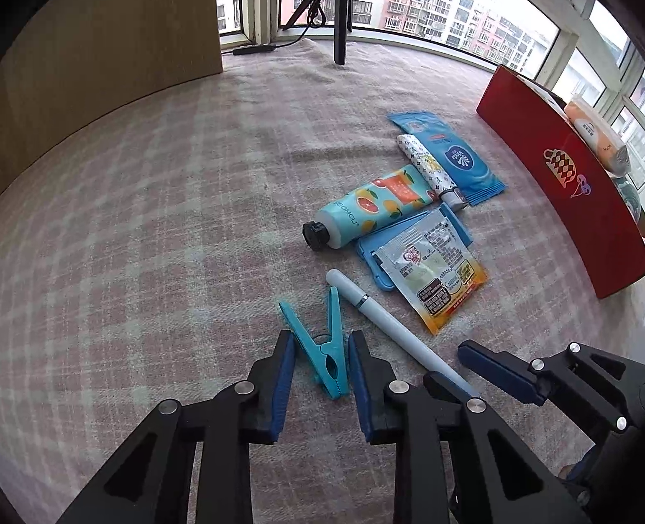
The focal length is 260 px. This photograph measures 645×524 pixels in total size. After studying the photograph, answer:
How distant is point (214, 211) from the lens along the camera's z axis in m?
0.16

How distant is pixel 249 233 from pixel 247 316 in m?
0.05

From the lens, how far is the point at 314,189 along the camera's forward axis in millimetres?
174

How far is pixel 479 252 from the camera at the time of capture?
0.534 feet

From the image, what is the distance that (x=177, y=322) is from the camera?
0.413 feet

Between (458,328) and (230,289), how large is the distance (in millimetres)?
136

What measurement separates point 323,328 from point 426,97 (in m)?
0.32

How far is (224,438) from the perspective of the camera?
53 mm

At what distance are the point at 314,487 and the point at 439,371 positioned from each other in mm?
90

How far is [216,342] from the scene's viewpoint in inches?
4.88

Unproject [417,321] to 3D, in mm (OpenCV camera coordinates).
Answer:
(54, 34, 138)

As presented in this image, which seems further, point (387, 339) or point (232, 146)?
point (232, 146)

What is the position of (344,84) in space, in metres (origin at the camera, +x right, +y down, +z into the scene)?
(0.027, -0.214, 0.256)

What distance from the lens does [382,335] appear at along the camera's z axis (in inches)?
5.22

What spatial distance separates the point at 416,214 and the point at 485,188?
9.4 cm

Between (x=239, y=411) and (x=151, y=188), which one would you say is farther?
(x=151, y=188)

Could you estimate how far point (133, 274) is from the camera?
135mm

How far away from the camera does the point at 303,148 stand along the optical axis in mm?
192

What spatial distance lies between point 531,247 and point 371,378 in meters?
0.20

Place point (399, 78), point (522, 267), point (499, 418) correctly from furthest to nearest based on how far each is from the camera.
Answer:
point (399, 78), point (522, 267), point (499, 418)

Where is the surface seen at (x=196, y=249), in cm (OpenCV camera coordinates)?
(-7.8, -0.8, 14.7)

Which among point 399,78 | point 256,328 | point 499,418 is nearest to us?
point 499,418
